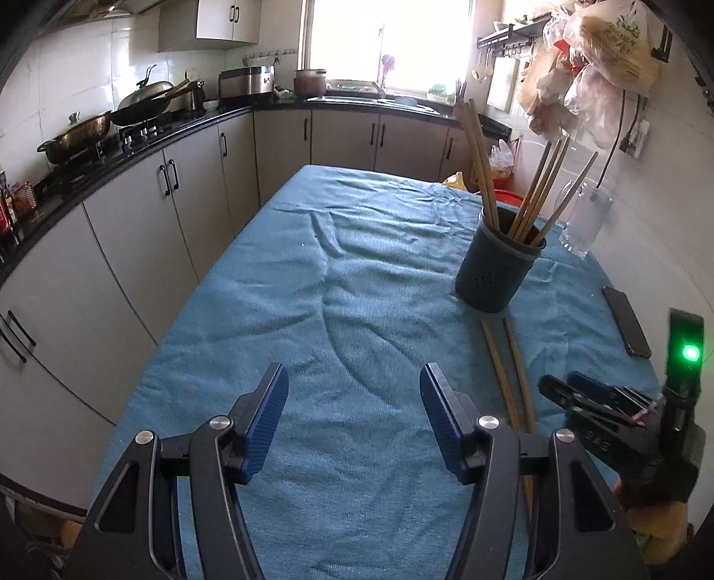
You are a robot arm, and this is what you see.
From the camera's point of view, which is nearer: pixel [550, 149] or pixel [174, 496]? Format: JSON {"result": "pixel [174, 496]"}
Need to know the nearer one: pixel [316, 83] or pixel [197, 258]. Format: JSON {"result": "pixel [197, 258]"}
Tell me the distance from the viewpoint to pixel [452, 116]. (Unit: millimeters) Format: JSON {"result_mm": 1276}
Which one is closer to the lens, pixel [343, 373] or pixel [276, 479], in this image? Format: JSON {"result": "pixel [276, 479]"}
